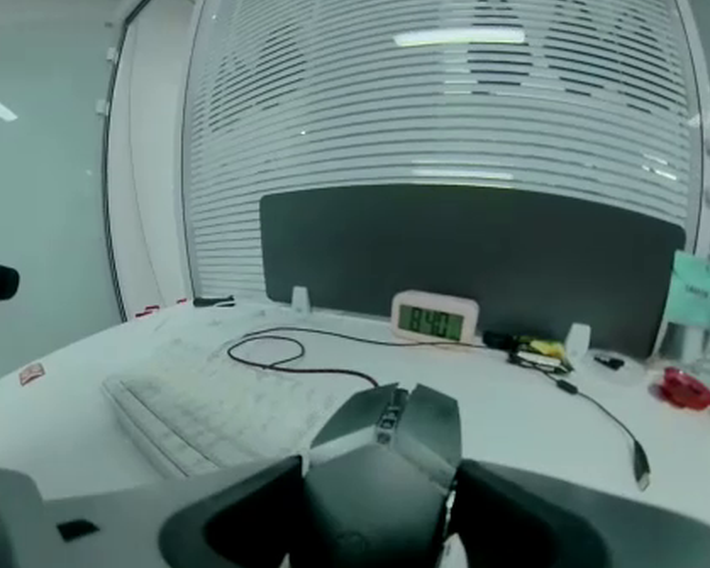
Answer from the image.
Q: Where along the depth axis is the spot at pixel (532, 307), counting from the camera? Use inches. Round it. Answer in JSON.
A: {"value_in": 14}
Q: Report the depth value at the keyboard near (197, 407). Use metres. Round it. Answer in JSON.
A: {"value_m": 0.22}
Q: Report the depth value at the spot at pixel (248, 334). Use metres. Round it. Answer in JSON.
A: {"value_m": 0.44}
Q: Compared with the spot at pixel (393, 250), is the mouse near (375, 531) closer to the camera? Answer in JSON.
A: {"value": true}
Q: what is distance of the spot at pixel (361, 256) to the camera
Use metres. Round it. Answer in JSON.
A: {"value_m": 0.47}
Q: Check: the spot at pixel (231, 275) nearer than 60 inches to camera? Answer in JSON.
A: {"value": true}
